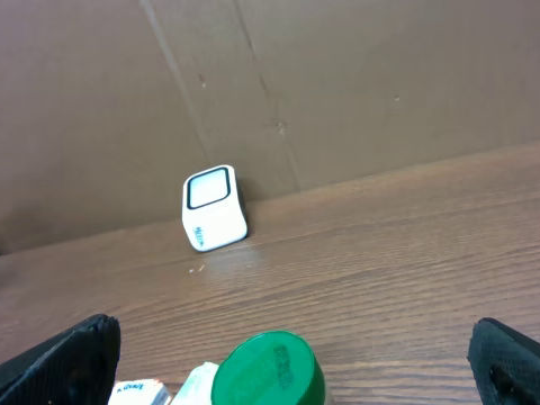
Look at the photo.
1. How big is the sideways gap from the hand to the green-lidded jar, and which way? Reply in plain English.
From here, 0.017 m left.
2. What is the forward (approach-axis) distance from the jaw tips to the green-lidded jar? Reply in plain English.
Looks like 0.083 m.
3. Which way, up or down in its own camera frame, should the end effector shift to point directly at the green-lidded jar? Reply in plain English.
It's down.
